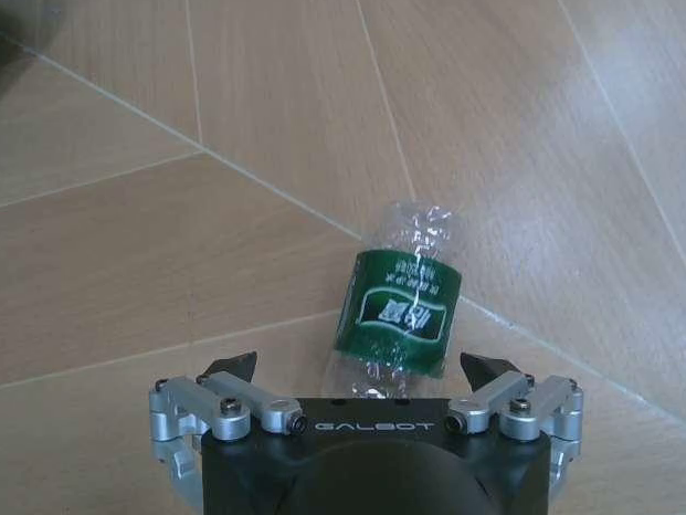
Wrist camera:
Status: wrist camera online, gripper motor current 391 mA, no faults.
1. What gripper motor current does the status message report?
391 mA
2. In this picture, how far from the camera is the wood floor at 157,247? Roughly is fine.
~31cm
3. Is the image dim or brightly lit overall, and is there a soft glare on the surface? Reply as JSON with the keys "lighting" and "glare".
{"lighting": "dim", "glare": true}
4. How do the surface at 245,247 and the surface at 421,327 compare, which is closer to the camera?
the surface at 421,327
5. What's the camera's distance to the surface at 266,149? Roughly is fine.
~32cm
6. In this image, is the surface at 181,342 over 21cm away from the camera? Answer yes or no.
yes
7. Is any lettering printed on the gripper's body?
Yes, the gripper's body has lettering printed on it.
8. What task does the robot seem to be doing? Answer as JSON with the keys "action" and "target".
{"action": "reaching to pick up", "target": "clear plastic item with a green label"}
